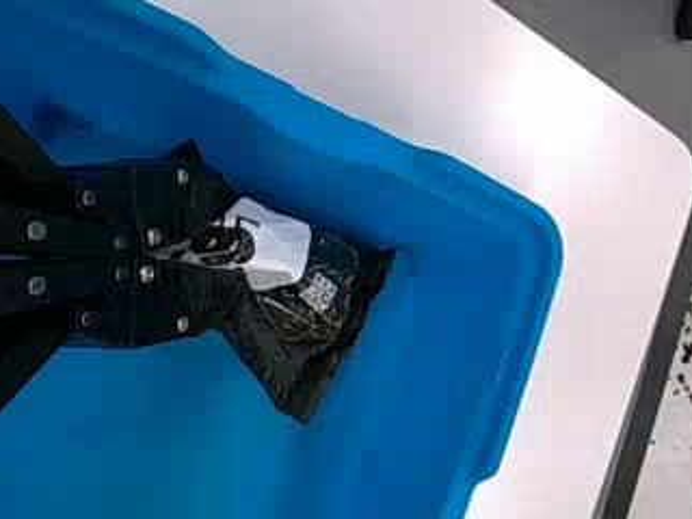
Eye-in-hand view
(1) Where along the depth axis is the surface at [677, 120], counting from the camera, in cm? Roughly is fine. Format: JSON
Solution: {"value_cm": 135}
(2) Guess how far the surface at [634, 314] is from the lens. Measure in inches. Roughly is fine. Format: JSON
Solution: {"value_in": 13}
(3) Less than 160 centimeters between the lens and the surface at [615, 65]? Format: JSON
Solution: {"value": true}
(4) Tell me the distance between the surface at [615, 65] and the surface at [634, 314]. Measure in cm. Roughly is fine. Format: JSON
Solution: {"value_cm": 121}
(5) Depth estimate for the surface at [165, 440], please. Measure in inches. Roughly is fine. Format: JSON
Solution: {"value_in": 9}
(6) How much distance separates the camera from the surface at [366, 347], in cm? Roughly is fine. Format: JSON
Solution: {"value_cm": 26}
